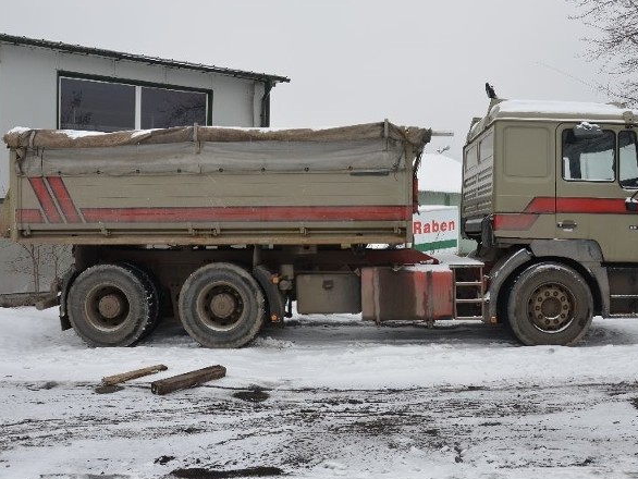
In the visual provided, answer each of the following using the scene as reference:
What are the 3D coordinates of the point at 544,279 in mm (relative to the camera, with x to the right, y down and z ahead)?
(2872, 505, 7577)

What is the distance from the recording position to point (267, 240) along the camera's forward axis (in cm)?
758

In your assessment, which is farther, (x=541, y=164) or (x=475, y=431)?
(x=541, y=164)

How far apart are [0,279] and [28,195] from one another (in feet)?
12.4

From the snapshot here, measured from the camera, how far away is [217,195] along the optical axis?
758 cm

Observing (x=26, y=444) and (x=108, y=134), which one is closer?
(x=26, y=444)

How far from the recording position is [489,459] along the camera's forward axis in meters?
4.10

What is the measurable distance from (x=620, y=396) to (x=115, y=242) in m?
6.01

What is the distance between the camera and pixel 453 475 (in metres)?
3.85

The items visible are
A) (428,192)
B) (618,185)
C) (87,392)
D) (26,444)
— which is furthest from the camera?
(428,192)

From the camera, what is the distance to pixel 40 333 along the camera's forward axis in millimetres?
8778

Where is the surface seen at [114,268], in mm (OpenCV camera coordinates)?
(-2665, 376, 7878)

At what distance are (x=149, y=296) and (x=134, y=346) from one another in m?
0.68

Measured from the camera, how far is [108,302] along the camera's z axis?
7907 millimetres

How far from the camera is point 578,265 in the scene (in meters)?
7.69

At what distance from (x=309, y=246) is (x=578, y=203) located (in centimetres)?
347

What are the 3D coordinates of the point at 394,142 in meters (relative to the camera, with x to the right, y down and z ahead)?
(0.94, -1.21, 7.44)

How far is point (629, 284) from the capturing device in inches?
301

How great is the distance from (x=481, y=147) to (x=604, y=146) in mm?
1566

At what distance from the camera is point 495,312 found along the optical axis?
7759mm

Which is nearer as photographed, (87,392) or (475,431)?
(475,431)

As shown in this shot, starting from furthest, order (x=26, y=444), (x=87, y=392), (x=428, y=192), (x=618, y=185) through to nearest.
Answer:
(x=428, y=192) → (x=618, y=185) → (x=87, y=392) → (x=26, y=444)

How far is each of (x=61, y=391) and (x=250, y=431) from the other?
2276 millimetres
